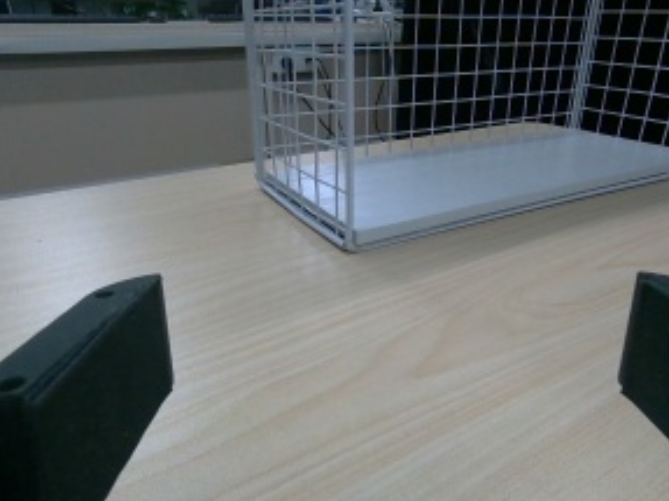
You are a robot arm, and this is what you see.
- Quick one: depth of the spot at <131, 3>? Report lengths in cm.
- The camera is 174.5 cm from the spot at <131, 3>.
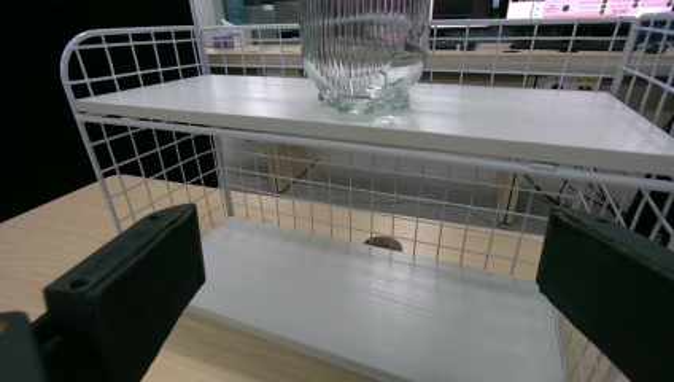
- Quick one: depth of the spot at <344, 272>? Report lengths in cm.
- The camera is 38.6 cm from the spot at <344, 272>.
